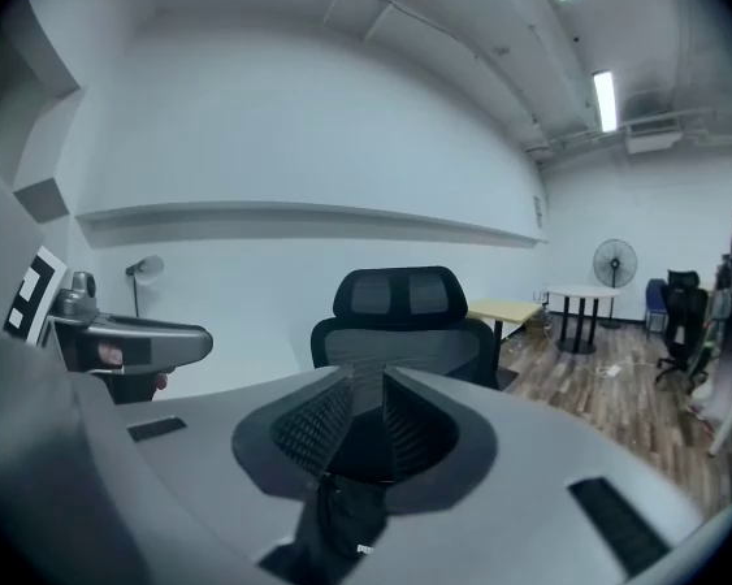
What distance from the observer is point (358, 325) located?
0.559 m

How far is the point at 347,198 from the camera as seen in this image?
97.6cm

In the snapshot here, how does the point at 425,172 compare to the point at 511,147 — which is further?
the point at 511,147

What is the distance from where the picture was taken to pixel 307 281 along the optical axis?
3.500ft

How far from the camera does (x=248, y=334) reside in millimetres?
958

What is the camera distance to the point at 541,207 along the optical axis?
2.416m

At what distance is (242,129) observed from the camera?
69.2 cm

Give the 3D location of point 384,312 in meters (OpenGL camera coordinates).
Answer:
(0.051, -0.057, -0.546)

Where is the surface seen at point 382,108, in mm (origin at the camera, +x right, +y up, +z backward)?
(113, 1244, -1010)

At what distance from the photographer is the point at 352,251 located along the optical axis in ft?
3.836

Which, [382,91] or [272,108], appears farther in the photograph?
[382,91]

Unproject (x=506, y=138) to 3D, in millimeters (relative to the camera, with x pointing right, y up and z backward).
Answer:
(1893, 2022, -1825)

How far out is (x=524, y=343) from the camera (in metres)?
2.133

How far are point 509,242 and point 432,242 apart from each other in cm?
141.2

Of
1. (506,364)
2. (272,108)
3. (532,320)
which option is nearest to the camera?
(272,108)

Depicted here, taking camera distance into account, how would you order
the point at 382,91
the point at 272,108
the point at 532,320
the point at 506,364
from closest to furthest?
1. the point at 272,108
2. the point at 382,91
3. the point at 506,364
4. the point at 532,320

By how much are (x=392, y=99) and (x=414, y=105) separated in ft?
0.710

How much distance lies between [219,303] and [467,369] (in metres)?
1.103

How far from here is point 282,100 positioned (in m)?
0.743

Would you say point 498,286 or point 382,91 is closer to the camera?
point 382,91

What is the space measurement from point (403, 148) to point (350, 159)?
43.4cm

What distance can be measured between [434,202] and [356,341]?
1.170 metres

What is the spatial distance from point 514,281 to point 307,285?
2.522 meters
